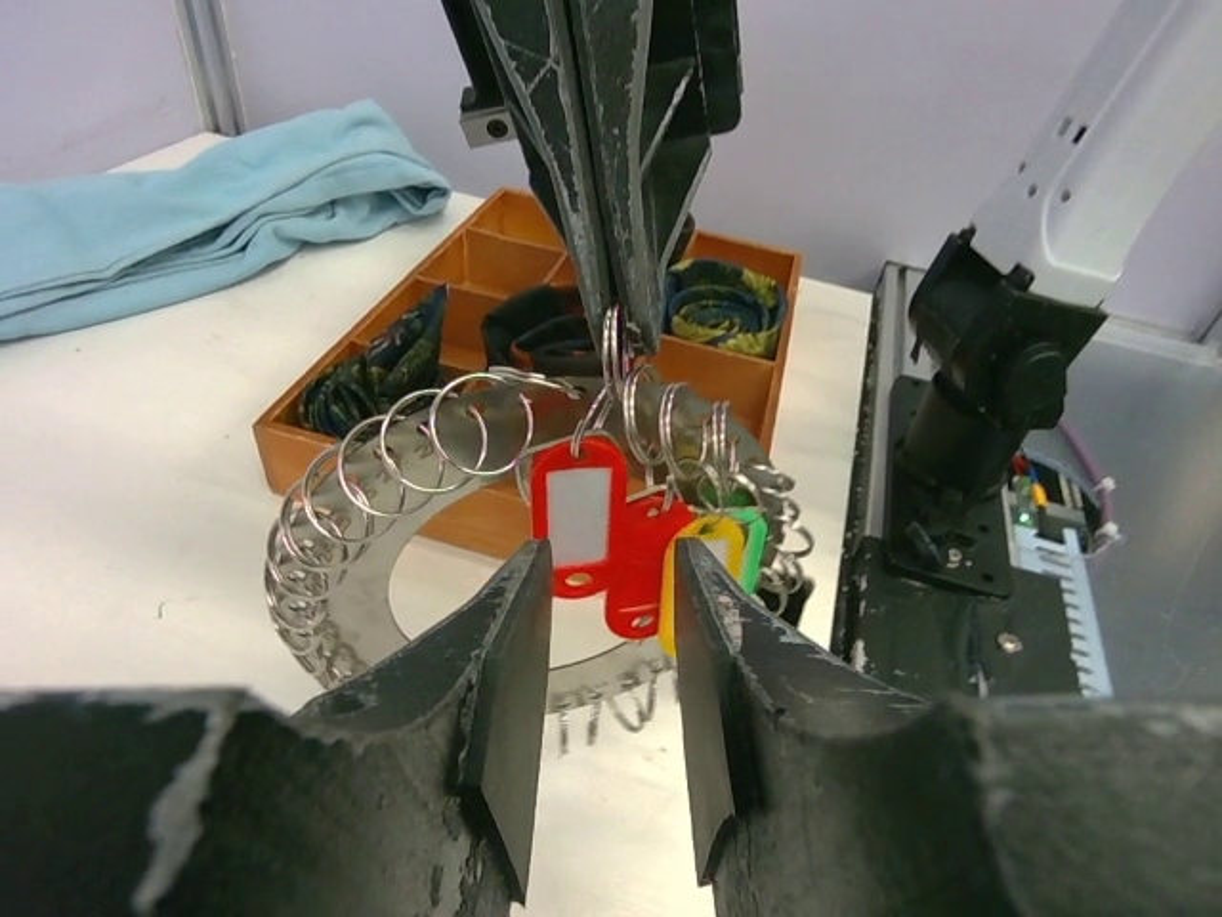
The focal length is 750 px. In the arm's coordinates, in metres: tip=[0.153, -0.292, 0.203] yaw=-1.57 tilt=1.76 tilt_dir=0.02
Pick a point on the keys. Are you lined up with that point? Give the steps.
Keys: at (579, 516)
Going straight down, the gripper lands at: (573, 909)
Offset right in the image ~ -0.006 m
Offset up in the image ~ 0.018 m
Image right, in the arm's axes = (cos(yaw), sin(yaw)) = (cos(-1.57), sin(-1.57)) = (0.001, -1.000)
Image up, in the arm's axes = (-sin(yaw), cos(yaw)) = (1.000, 0.001)
Move = offset right * image right + offset up * image up = -0.006 * (0.001, -1.000) + 0.018 * (1.000, 0.001) = (0.018, 0.006) m
New position = tip + move = (0.153, -0.292) + (0.018, 0.006) = (0.171, -0.286) m
Distance to move = sqrt(0.018**2 + 0.006**2) = 0.019 m
Lined up (within 0.02 m)? 0.019 < 0.02, so yes
